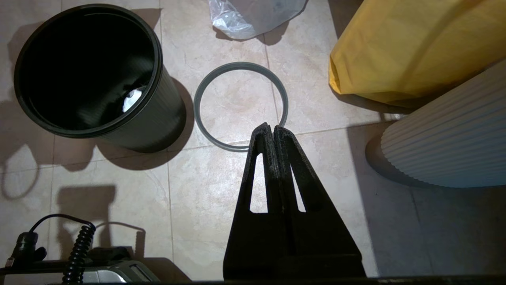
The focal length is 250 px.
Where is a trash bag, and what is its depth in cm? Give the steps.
Location: (245, 18)
Opposite edges: (211, 19), (289, 19)
Size in the image = 289 - 211 = 78 px
Physical size ≈ 22.6 cm
Depth = focal length * physical size / size in the image = 250 * 22.6 / 78 = 72.4 cm
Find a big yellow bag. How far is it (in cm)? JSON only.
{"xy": [417, 44], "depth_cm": 43.8}
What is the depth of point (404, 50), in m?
0.462
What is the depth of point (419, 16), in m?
0.395
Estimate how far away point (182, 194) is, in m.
0.644
